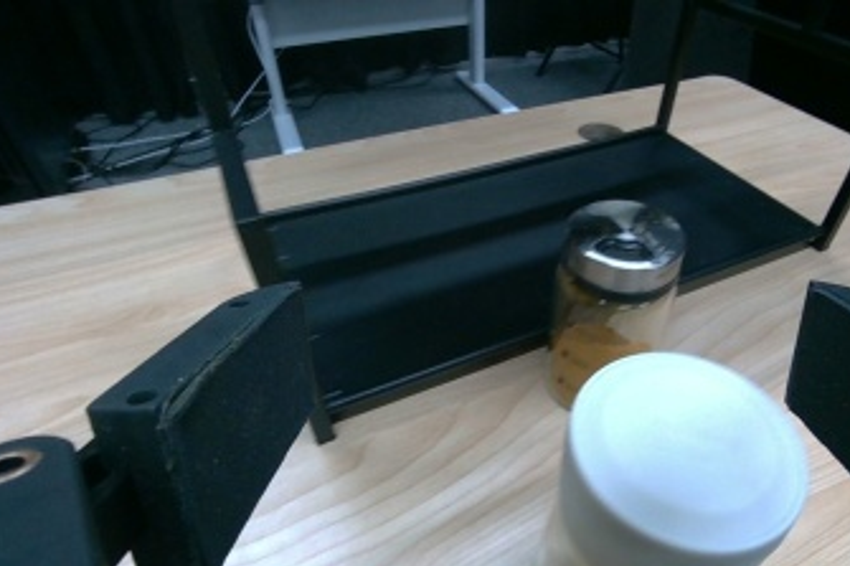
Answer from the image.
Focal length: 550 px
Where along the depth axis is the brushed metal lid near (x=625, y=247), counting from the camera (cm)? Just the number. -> 22.7
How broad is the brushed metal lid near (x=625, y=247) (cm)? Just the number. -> 4.8
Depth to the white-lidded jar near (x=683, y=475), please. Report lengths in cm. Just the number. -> 11.1
